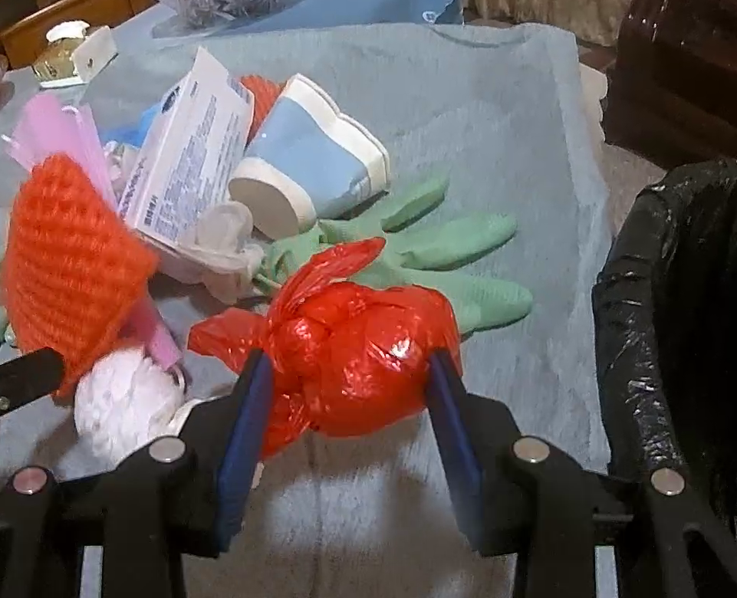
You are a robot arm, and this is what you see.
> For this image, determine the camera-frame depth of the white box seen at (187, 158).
9 inches
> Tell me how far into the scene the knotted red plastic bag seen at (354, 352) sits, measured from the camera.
5 inches
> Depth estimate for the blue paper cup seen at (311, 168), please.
9 inches
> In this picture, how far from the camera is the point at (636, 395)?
6 inches
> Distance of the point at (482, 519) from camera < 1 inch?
nope
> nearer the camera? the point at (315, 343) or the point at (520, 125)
the point at (315, 343)
